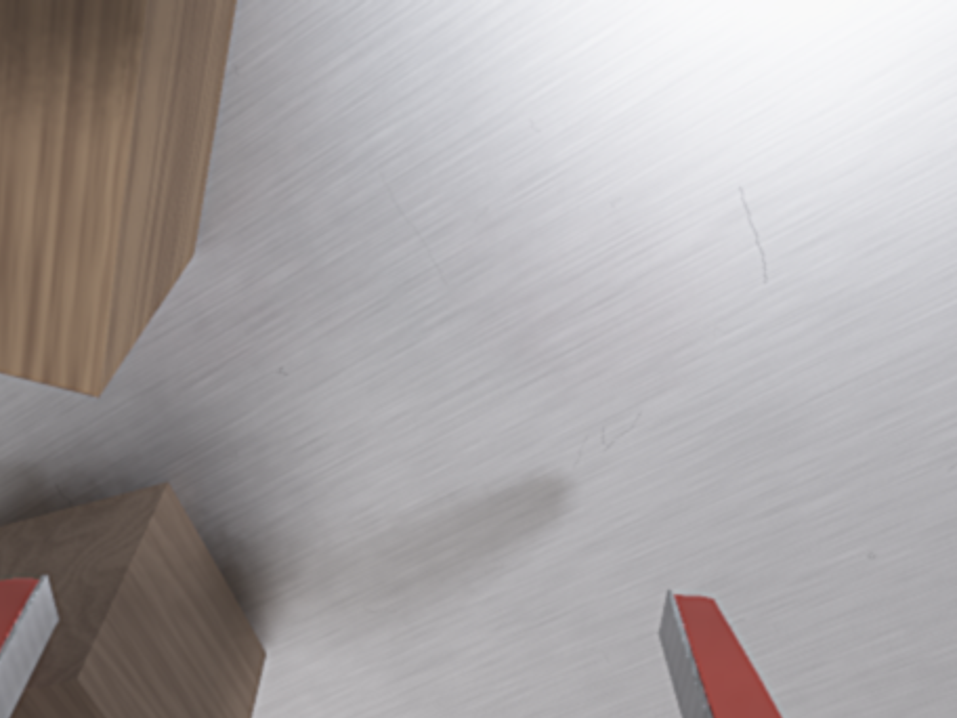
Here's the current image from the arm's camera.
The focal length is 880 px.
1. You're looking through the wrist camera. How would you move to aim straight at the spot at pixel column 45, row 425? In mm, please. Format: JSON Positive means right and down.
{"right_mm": -61, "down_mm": -5}
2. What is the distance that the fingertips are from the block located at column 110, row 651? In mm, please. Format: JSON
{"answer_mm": 40}
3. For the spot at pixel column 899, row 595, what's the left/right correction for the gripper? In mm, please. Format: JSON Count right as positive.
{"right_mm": 106}
